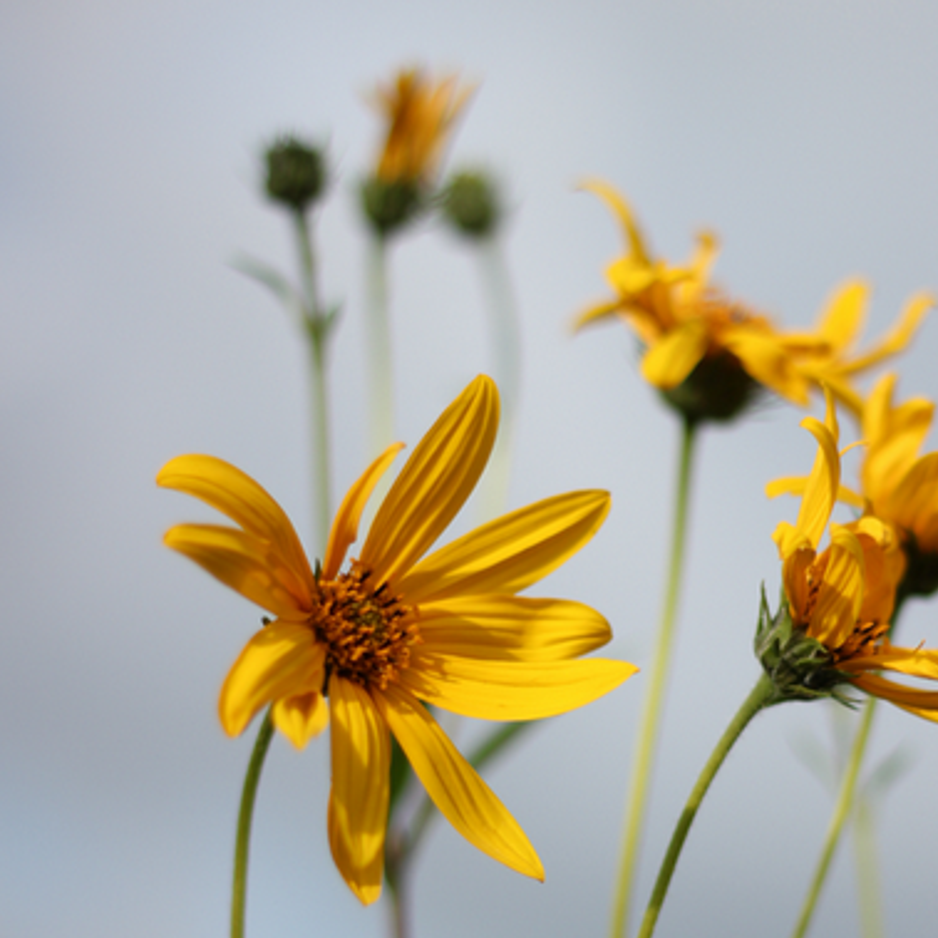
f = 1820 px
* **the yellow daisy-like flower seen at (405, 626) depth (from camera) (metres):** 0.27
* **viewer distance to the spot at pixel (447, 485) (metres):** 0.27
* **the spot at pixel (909, 490) to the yellow daisy-like flower seen at (405, 626) dist (metres):** 0.09
* **camera-to-flower disc florets seen at (363, 629) distance (metres):** 0.27
* **3D distance between the yellow petal seen at (512, 686) and the spot at pixel (929, 529) (metres):** 0.09
